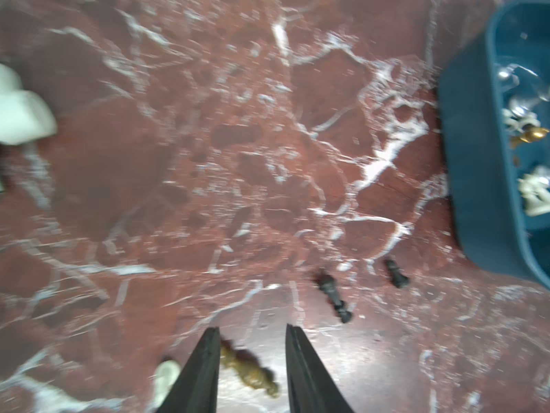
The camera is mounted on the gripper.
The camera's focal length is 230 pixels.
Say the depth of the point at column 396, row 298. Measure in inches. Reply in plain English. Measured from the camera, the point at column 396, row 298 is 9.7 in away.
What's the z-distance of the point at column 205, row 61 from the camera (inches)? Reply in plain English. The distance from the camera to the point at column 205, row 61 is 9.0 in.
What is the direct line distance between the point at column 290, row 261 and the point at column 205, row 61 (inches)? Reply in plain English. The segment joining the point at column 290, row 261 and the point at column 205, row 61 has a length of 8.1 in.
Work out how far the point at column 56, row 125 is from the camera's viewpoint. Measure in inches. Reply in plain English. The camera depth at the point at column 56, row 125 is 7.5 in.
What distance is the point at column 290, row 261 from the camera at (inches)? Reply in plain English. The camera depth at the point at column 290, row 261 is 8.9 in.
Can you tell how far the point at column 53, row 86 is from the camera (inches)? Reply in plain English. The point at column 53, row 86 has a depth from the camera of 7.6 in.
